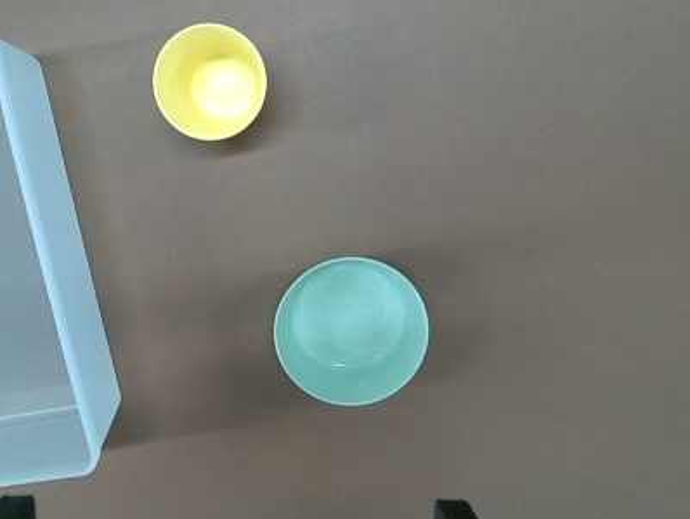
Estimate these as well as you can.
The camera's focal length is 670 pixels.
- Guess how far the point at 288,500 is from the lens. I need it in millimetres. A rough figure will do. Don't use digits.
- five hundred ninety-eight millimetres
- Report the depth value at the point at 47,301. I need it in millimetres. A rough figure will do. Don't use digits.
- five hundred forty-seven millimetres
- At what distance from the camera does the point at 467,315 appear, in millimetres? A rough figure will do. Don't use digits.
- five hundred seventy-three millimetres
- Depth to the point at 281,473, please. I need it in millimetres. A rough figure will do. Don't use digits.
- five hundred ninety-two millimetres
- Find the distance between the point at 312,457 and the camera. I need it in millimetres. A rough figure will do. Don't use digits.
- five hundred ninety-one millimetres
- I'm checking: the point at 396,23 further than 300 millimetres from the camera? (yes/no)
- yes
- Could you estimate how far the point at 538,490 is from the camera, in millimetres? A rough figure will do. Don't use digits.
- six hundred eight millimetres
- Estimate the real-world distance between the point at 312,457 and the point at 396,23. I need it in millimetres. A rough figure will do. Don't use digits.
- three hundred sixty-eight millimetres
